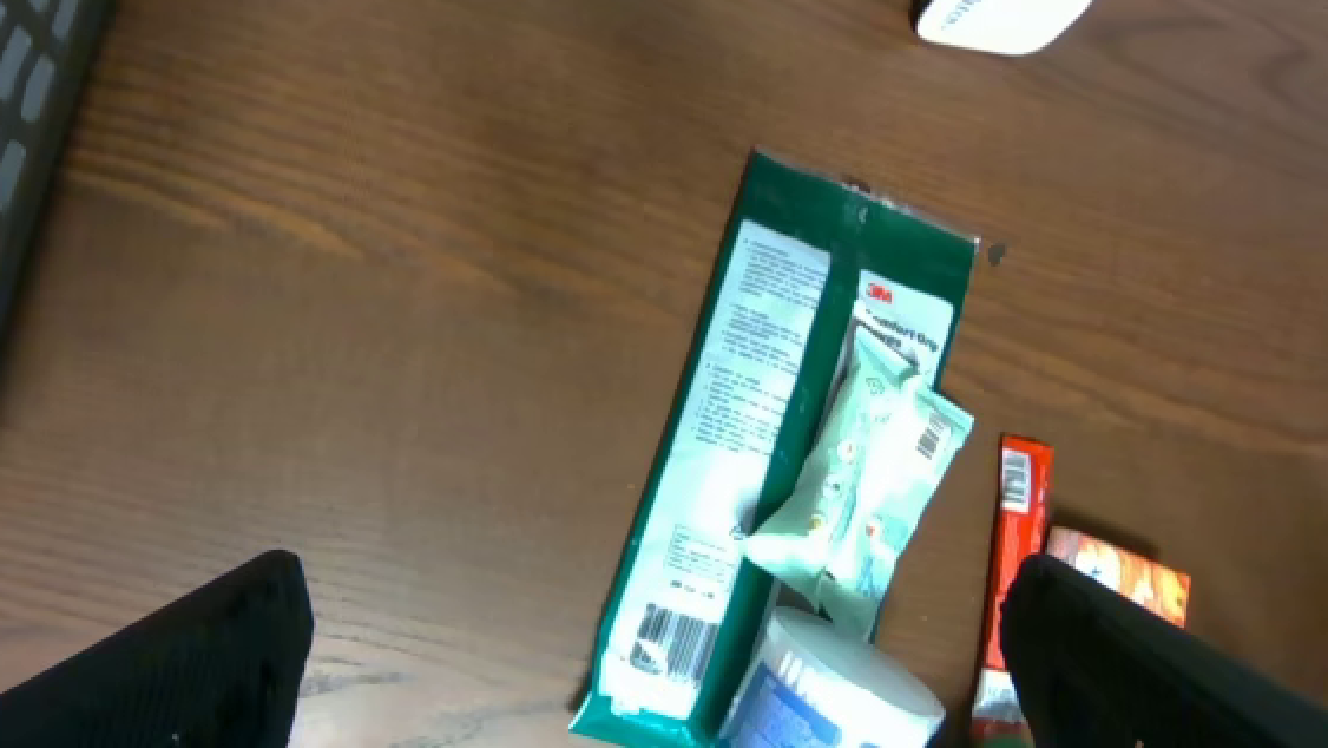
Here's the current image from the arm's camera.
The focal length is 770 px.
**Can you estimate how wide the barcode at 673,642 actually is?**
roughly 3.6cm

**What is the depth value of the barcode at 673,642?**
roughly 36.2cm

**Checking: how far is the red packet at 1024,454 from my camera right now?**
roughly 42.7cm

